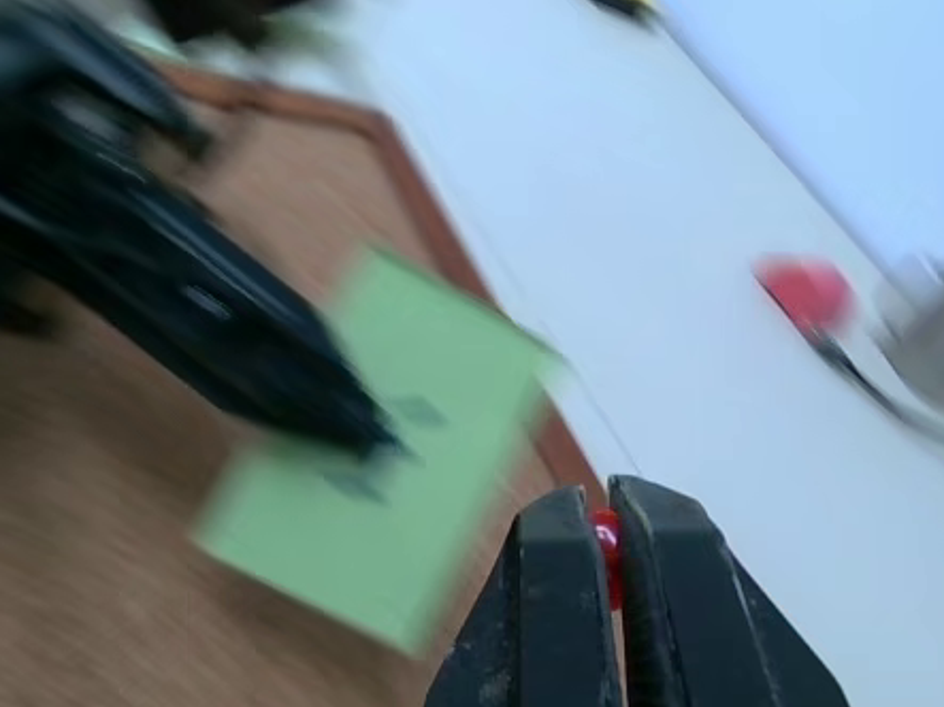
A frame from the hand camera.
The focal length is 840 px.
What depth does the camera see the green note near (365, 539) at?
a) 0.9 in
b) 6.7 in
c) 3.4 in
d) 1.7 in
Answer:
b) 6.7 in
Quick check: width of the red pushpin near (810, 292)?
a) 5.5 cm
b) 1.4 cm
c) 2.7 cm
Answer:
a) 5.5 cm
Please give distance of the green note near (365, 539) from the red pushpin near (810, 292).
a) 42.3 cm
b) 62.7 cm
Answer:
a) 42.3 cm
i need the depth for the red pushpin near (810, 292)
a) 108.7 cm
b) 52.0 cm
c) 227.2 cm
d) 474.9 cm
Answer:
b) 52.0 cm
